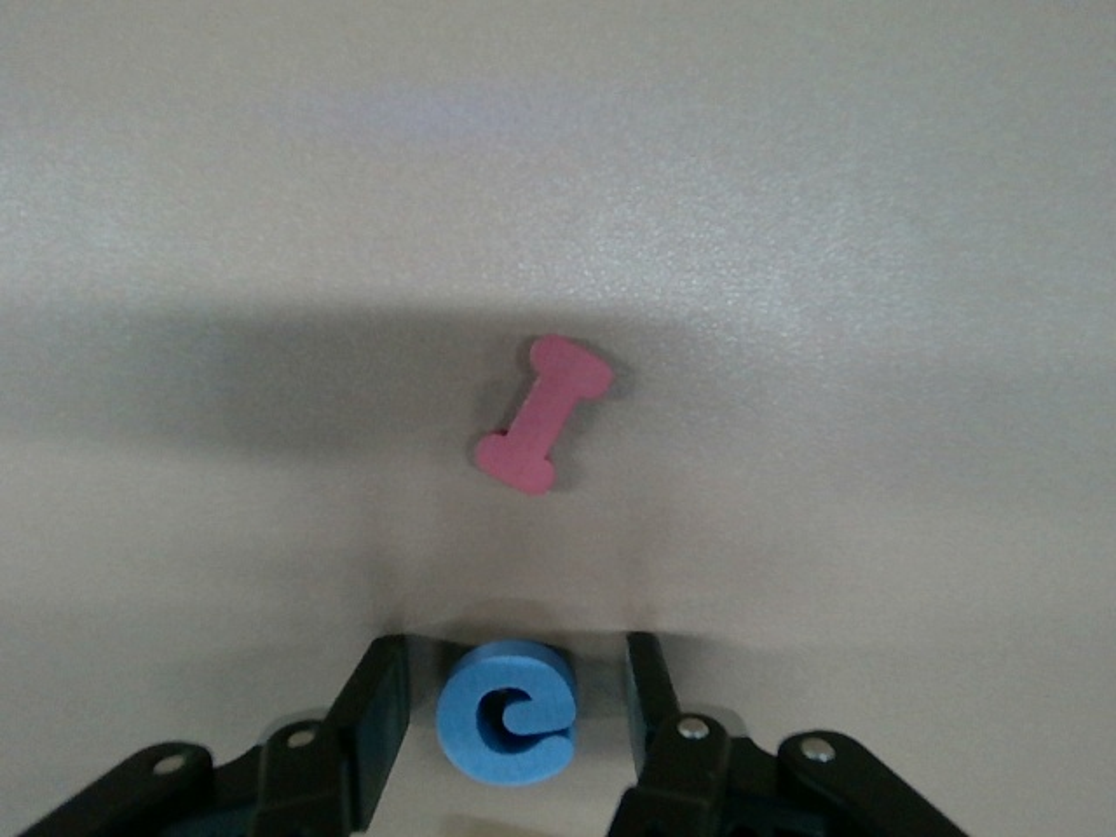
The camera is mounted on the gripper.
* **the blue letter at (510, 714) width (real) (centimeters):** 3
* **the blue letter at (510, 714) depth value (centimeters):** 15
